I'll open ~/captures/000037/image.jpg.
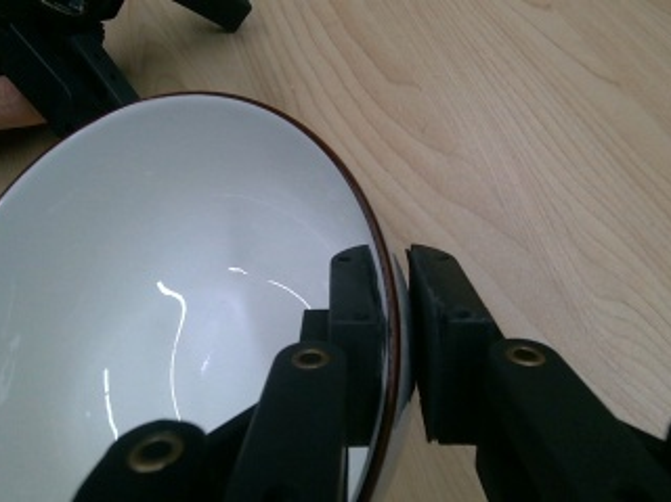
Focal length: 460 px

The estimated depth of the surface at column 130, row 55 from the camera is 276mm.
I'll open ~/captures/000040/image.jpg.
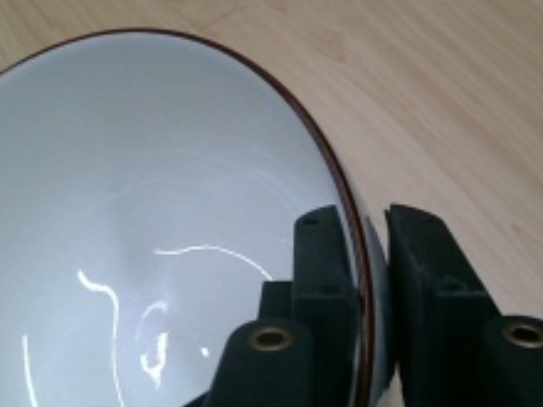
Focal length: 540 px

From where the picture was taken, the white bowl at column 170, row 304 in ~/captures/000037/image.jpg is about 175mm away.
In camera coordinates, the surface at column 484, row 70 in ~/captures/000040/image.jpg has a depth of 382mm.
